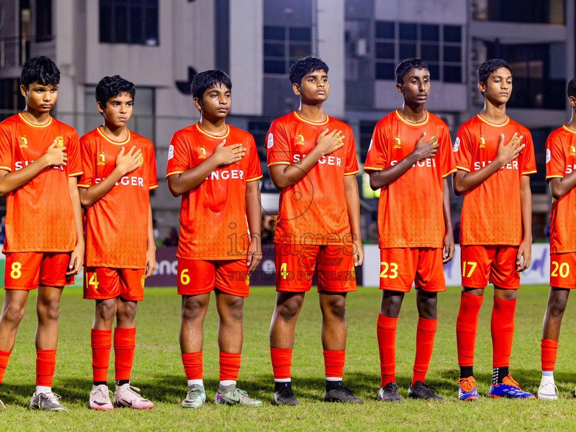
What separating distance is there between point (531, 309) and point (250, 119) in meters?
30.3

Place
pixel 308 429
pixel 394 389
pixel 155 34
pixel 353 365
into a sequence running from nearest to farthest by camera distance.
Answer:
pixel 308 429, pixel 394 389, pixel 353 365, pixel 155 34

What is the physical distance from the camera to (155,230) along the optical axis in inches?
1867

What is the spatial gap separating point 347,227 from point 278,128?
92cm

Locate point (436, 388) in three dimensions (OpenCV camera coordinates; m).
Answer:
(1.25, 1.45, 12.29)

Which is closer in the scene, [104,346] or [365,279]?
[104,346]

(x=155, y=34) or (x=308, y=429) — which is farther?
(x=155, y=34)

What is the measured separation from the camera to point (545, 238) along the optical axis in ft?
150

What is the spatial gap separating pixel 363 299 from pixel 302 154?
857 inches

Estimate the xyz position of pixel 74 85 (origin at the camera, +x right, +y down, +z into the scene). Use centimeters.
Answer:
(-792, -482, 5409)

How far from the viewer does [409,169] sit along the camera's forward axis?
36.8 ft

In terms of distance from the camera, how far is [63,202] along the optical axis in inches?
417

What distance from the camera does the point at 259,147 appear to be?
185 feet

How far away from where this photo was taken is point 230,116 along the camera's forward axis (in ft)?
191

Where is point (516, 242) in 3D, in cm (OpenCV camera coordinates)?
(183, 21, 1169)

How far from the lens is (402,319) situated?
24.3m

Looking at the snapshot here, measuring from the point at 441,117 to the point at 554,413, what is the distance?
180 feet

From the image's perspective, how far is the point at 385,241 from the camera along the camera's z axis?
11.2m

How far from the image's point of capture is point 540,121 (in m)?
73.6

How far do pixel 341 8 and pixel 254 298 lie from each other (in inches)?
1161

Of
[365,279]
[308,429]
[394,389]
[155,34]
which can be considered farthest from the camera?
[155,34]

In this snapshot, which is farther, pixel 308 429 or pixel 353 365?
pixel 353 365

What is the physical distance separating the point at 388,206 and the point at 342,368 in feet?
4.30
